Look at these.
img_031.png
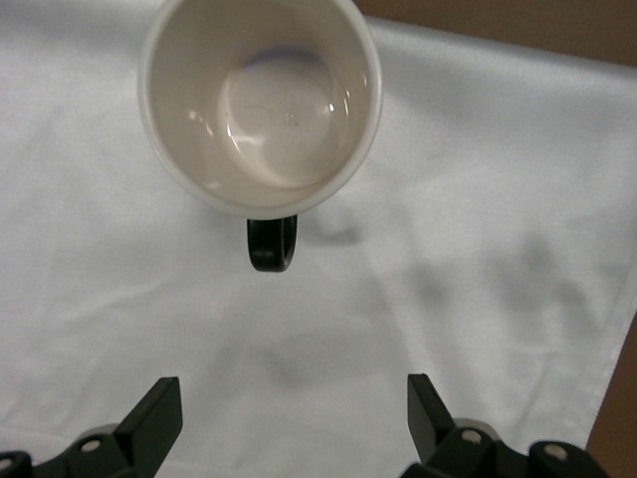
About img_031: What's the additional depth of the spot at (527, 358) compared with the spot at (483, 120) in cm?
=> 3.4 centimeters
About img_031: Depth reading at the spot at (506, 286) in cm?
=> 24.3 centimeters
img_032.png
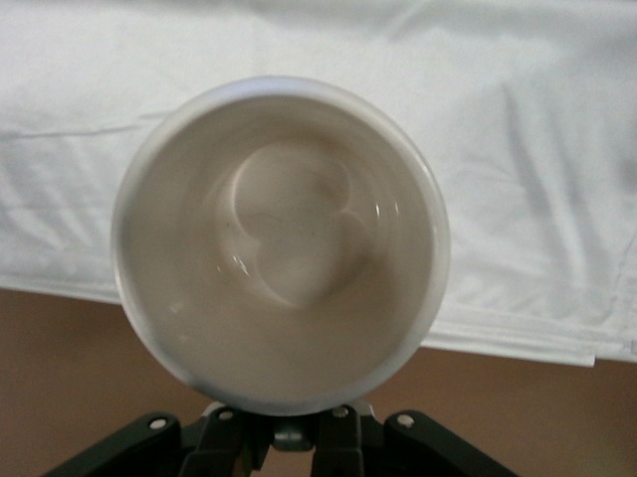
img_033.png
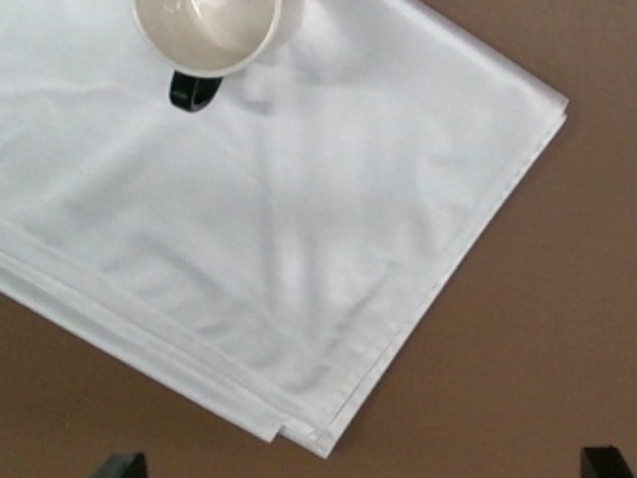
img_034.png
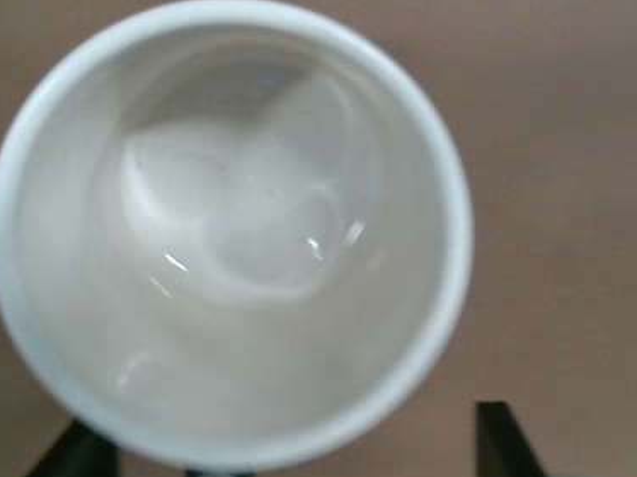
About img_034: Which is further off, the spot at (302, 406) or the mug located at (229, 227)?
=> the mug located at (229, 227)
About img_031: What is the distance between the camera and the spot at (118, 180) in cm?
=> 23.8 centimeters
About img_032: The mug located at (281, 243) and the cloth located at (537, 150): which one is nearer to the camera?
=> the mug
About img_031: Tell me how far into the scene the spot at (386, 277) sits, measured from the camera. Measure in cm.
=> 24.6 centimeters
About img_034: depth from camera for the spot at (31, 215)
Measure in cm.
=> 13.8 centimeters
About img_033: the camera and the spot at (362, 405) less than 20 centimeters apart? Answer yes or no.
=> no
